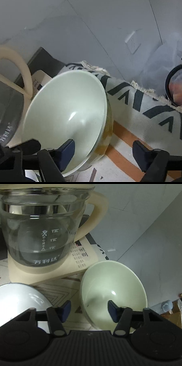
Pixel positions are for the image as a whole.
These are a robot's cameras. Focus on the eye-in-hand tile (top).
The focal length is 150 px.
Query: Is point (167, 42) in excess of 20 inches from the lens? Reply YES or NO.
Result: YES
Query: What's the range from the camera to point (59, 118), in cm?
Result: Point (59, 118) sits about 25.0 centimetres away.
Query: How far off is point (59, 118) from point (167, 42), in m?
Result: It's about 0.778 metres.
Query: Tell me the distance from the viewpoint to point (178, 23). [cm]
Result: Depth: 62.9 centimetres.
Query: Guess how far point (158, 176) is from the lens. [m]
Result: Roughly 0.057 metres from the viewpoint.
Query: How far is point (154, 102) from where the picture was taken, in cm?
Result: I'd say 20.4 centimetres.
